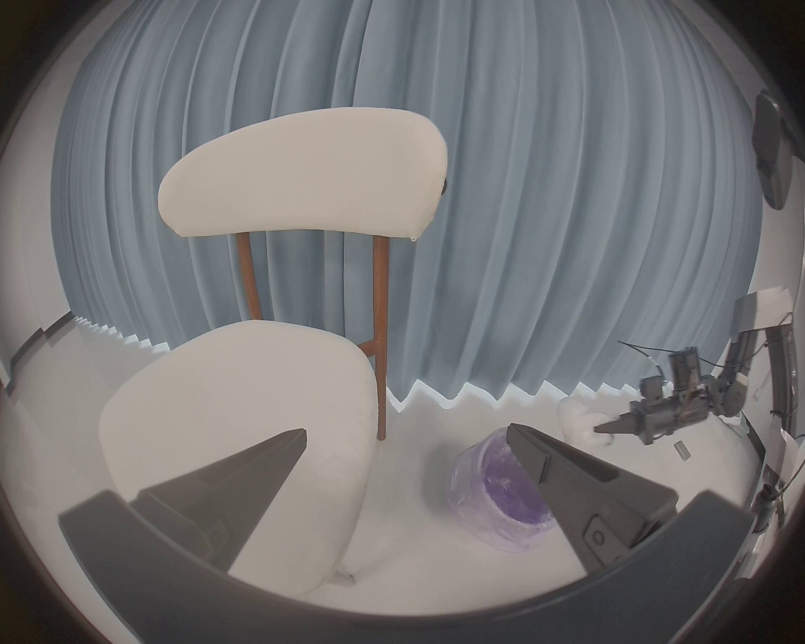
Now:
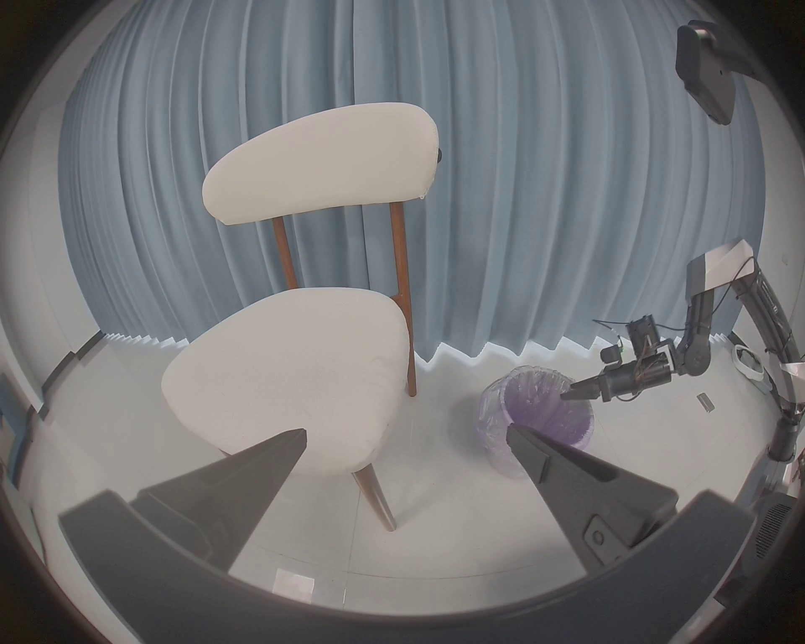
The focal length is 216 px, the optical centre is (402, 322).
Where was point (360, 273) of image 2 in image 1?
[335, 303]
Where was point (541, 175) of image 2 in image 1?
[547, 216]
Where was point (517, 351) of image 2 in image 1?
[497, 395]
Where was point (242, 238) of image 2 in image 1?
[211, 245]
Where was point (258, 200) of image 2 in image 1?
[219, 211]
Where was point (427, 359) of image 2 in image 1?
[400, 398]
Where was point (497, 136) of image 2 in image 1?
[506, 167]
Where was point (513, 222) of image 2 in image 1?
[509, 263]
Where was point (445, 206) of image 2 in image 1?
[437, 238]
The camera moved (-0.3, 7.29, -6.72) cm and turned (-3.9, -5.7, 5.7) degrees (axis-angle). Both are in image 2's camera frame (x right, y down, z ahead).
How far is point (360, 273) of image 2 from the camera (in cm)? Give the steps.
Match in image 1: (335, 303)
Lens distortion: small
Corrected for the turn = (335, 303) rotated by (3.9, 5.7, -5.7) degrees = (355, 294)
Disparity in y = 294 - 273 = 21 px
Pixels from centre = 294 - 322 = -28 px
Depth = (focal length * move down - pixels from centre * move ahead) / disparity = (216 * 7.29 - (-28) * (-6.72)) / 21 = (1574.64 - 188.16) / 21 = 1386.48 / 21 = 66.0 cm
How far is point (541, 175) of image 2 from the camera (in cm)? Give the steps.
Match in image 1: (547, 216)
Lens distortion: too large to triangulate
Depth by eye ≈ 49.3 cm
